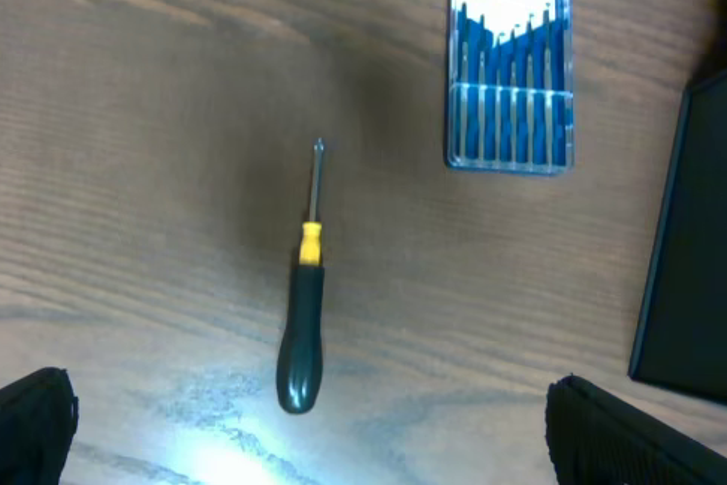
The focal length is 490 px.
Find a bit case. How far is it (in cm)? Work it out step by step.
Position in the image: (510, 127)
Edge pixels: (448, 66), (572, 66)
Size in pixels = 572 - 448 = 124 px
Real size ~ 7.4 cm
Depth = focal length * real size / size in pixels = 490 * 7.4 / 124 = 29.2 cm
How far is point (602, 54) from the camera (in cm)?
29.8
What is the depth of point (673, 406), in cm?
26.8
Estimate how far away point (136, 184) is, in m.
0.278
